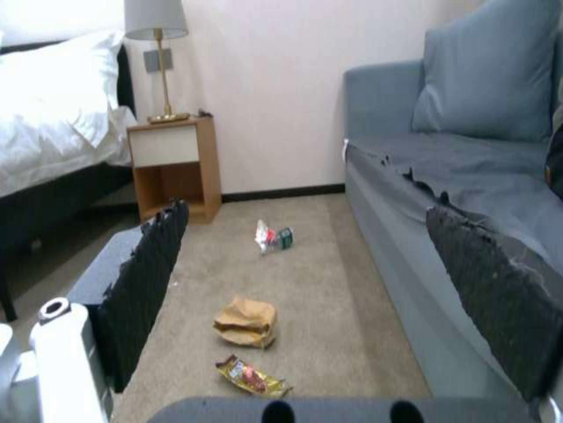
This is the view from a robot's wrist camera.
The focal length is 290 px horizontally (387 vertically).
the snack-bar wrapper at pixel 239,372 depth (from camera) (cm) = 71.6
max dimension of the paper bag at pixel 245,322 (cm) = 17.3
